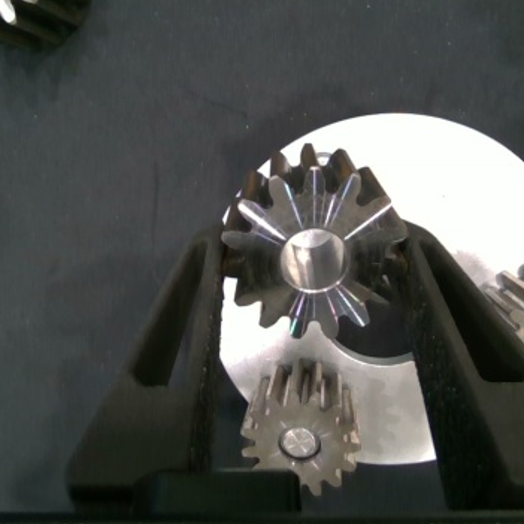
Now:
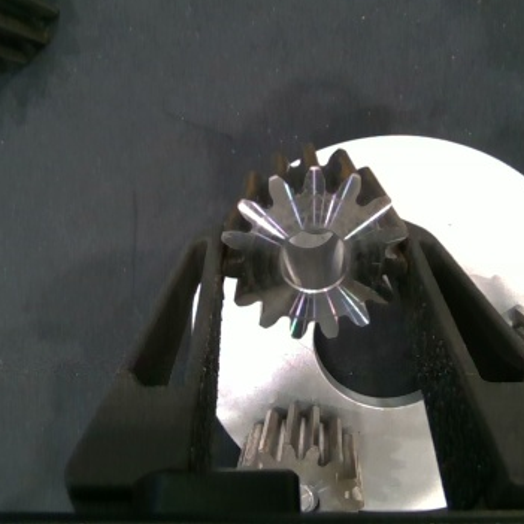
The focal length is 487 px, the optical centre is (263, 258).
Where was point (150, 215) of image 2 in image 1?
[169, 185]
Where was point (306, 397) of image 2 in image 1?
[310, 355]
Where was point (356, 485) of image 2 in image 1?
[353, 430]
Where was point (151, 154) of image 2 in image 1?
[172, 129]
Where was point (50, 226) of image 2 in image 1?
[77, 194]
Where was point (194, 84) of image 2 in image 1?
[213, 65]
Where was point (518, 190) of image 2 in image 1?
[506, 165]
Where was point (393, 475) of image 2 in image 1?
[388, 429]
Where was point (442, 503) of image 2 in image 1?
[433, 456]
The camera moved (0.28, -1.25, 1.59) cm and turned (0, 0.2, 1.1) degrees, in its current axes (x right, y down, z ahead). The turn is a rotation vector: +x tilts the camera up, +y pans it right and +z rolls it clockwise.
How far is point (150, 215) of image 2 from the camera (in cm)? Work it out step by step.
Same point in image 1: (169, 185)
Lens distortion: small
Corrected for the turn = (169, 185) rotated by (0, -0.2, -1.1) degrees = (166, 187)
Parallax in y = 187 − 215 = -28 px
Pixels from centre = 187 − 258 = -71 px
Depth = (focal length × move down − pixels from centre × move ahead) ÷ parallax = (487 × (-1.25) − (-71) × 1.59) ÷ (-28) = (-608.75 − (-112.89)) ÷ (-28) = -495.86 ÷ (-28) = 17.7 cm
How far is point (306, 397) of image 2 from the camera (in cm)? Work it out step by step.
Same point in image 1: (310, 355)
Lens distortion: small
Corrected for the turn = (310, 355) rotated by (0, -0.2, -1.1) degrees = (310, 354)
Parallax in y = 354 − 397 = -43 px
Pixels from centre = 354 − 258 = 96 px
Depth = (focal length × move down − pixels from centre × move ahead) ÷ parallax = (487 × (-1.25) − 96 × 1.59) ÷ (-43) = (-608.75 − 152.64) ÷ (-43) = -761.39 ÷ (-43) = 17.7 cm
